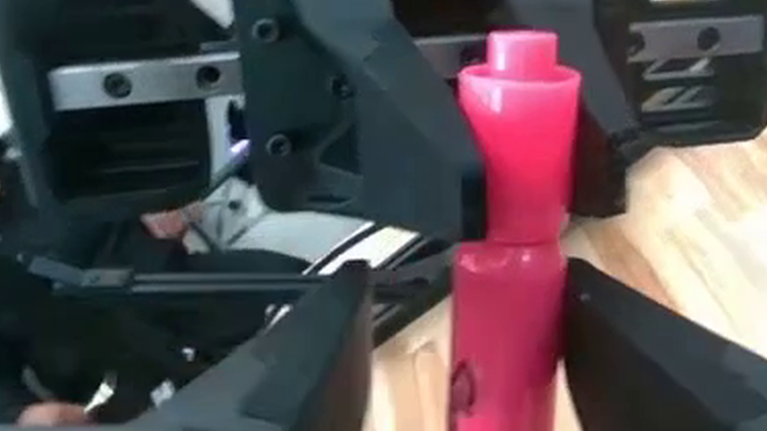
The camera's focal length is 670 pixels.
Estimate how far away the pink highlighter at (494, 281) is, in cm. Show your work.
True size ≈ 1.5 cm
Endpoints: (454, 280), (562, 284)
Size in pixels = √((562 − 454)² + (284 − 280)²) = 108 px
Distance from the camera = focal length × true size ÷ size in pixels = 670 × 1.5 ÷ 108 = 9.3 cm
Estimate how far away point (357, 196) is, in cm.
13.0
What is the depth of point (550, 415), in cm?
9.9
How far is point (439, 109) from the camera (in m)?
0.095
